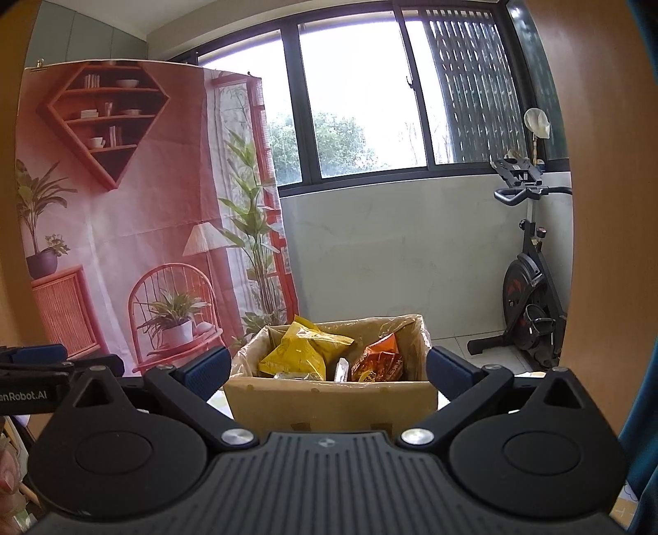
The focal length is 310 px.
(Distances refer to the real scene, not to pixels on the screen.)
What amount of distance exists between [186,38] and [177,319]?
1.930 meters

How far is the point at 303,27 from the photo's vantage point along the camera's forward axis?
1.600 metres

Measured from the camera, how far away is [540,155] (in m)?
1.460

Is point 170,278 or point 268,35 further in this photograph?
point 268,35

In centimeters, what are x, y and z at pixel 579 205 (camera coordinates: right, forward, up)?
(49.5, 44.1, 13.7)

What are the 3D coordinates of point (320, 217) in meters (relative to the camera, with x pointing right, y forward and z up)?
(-0.036, 1.765, 0.333)

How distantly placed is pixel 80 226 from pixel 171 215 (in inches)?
15.05

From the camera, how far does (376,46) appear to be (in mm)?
1578

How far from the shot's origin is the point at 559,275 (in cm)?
131.5

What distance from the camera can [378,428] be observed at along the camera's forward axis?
370mm

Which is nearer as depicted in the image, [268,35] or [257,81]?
[257,81]

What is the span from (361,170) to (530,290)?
118.8 cm

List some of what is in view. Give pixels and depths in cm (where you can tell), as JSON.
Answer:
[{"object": "window", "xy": [358, 99]}, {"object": "orange snack bag", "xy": [378, 362], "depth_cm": 43.0}, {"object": "small clear packet", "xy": [341, 371]}, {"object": "exercise bike", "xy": [531, 284], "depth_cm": 118.9}, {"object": "yellow snack bag", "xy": [298, 352], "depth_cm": 49.3}]

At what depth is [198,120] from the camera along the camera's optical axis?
1.142 meters

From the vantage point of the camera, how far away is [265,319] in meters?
1.513

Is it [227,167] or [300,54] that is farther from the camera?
[300,54]

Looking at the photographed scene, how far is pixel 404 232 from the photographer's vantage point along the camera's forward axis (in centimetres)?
170.4

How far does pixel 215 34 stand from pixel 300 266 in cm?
177.6
